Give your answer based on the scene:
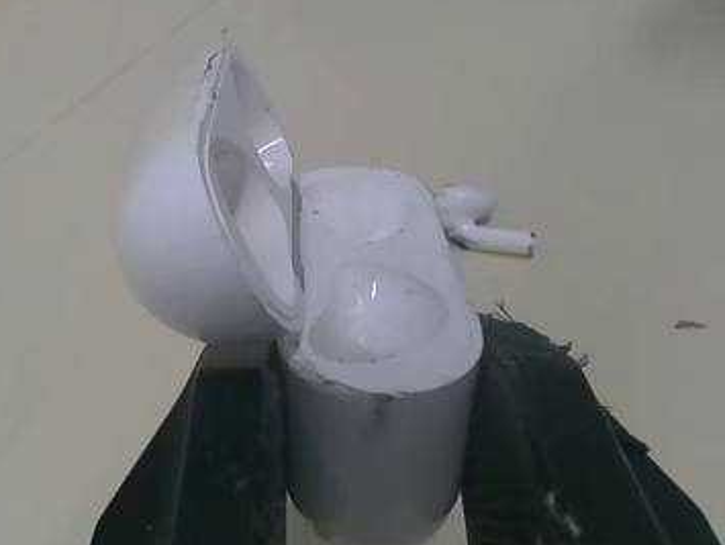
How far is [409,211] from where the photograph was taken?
9.7 centimetres

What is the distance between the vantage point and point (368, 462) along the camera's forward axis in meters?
0.077

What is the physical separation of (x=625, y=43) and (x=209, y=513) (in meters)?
0.275

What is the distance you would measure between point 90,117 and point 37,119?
2.2 cm

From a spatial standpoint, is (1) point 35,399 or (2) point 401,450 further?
(1) point 35,399

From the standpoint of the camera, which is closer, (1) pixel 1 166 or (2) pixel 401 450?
(2) pixel 401 450

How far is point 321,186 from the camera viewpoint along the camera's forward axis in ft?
0.335

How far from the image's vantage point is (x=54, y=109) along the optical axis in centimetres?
29.9

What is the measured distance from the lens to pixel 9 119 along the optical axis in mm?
297

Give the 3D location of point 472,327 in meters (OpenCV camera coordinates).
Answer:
(0.011, 0.005, 0.080)

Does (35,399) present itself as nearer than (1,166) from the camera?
Yes

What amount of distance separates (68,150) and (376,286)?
8.94 inches

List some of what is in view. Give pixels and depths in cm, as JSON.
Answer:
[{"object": "earbud case", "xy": [366, 354], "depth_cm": 7.5}]

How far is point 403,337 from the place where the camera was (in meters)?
0.077

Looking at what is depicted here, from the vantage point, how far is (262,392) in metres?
0.072

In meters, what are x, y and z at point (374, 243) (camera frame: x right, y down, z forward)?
(0.001, -0.003, 0.090)

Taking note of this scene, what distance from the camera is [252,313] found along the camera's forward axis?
0.077 meters
